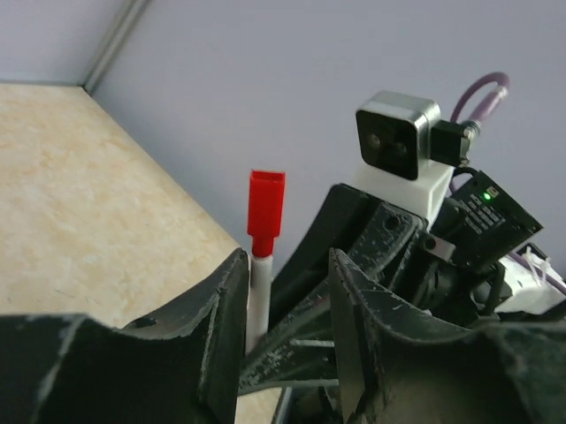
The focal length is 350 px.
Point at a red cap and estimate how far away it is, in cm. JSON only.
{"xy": [266, 183], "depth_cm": 11.9}
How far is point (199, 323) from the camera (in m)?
0.072
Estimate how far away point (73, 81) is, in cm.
75.1
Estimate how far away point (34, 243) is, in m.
0.435
